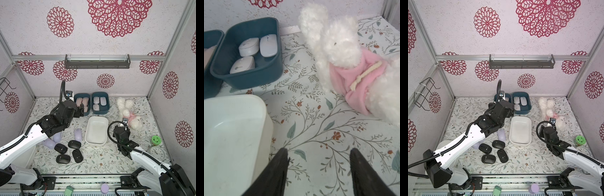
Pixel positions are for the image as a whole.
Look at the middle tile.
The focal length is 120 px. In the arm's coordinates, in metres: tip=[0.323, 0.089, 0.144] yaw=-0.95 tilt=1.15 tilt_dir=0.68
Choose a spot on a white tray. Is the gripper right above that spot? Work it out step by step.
White tray: pixel (205, 140)
Spot straight below the gripper: (328, 175)
Error right in the image ≈ -0.258 m
Error up in the image ≈ 0.055 m
Image right, in the arm's axes = (cos(yaw), sin(yaw)) = (cos(-0.95), sin(-0.95)) = (0.582, -0.813)
Image up, in the arm's axes = (-sin(yaw), cos(yaw)) = (0.813, 0.582)
Move = error right × image right + error up × image up = -0.258 × (0.582, -0.813) + 0.055 × (0.813, 0.582) = (-0.105, 0.242) m
New position = tip + move = (0.323, 0.089) + (-0.105, 0.242) = (0.218, 0.331) m
Length of the move = √((-0.105)² + 0.242²) = 0.264 m
Lined up (within 0.02 m)? 0.264 ≥ 0.02, so no
